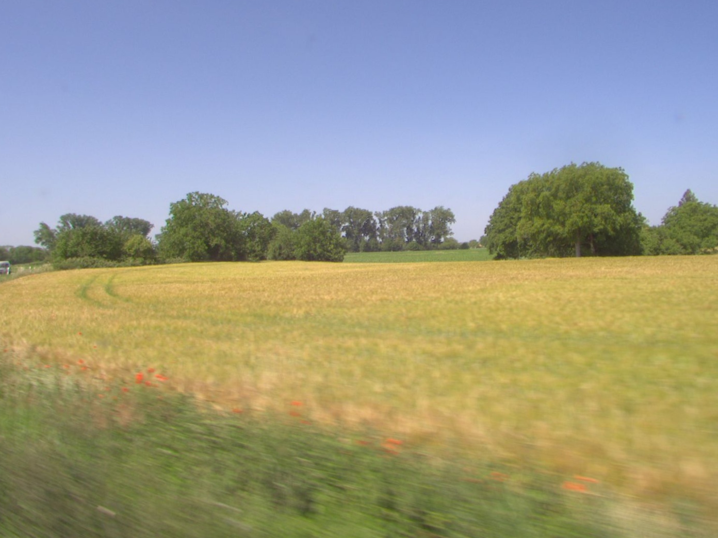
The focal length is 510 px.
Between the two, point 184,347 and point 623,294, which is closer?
point 184,347

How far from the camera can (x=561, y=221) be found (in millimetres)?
77694

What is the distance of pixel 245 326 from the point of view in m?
14.1

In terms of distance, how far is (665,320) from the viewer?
39.0 feet

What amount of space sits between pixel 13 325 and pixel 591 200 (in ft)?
254

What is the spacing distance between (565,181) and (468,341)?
243 ft

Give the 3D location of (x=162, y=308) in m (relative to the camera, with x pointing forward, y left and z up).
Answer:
(19.53, 7.59, -1.49)

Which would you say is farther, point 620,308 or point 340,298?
point 340,298

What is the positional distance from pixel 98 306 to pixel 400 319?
558 inches

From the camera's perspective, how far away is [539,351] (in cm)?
877

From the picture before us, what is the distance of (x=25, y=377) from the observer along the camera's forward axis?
6.25m

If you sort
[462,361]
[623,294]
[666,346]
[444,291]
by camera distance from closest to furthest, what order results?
[462,361] < [666,346] < [623,294] < [444,291]

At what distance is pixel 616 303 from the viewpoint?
16.2m

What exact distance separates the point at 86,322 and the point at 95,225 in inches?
2763

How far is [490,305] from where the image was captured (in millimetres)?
16177

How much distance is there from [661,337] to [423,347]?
5032mm

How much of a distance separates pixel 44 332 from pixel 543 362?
1272cm

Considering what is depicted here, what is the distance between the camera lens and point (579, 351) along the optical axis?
29.1 ft

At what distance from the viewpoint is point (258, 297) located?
22924mm

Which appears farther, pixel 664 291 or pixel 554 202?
pixel 554 202

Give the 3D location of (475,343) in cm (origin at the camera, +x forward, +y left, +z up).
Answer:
(969, -221, -138)

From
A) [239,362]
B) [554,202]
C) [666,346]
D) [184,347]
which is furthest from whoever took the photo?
[554,202]

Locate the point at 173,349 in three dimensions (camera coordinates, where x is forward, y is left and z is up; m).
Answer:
(10.51, 3.85, -1.60)
